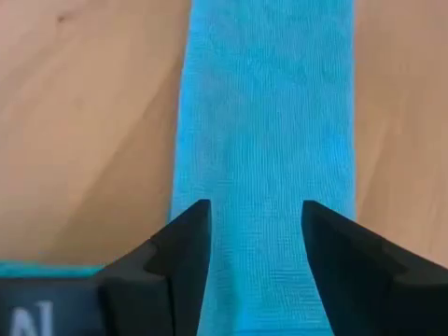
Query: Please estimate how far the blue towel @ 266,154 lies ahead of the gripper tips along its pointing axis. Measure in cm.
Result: 6.5
